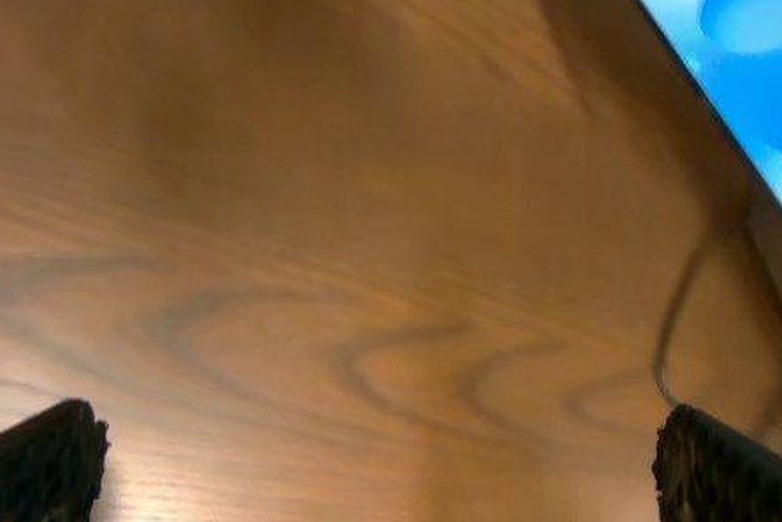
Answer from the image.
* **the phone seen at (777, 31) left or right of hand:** Right.
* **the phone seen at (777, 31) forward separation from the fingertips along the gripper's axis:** 0.194 m.
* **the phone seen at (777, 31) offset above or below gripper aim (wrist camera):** 0.040 m up.
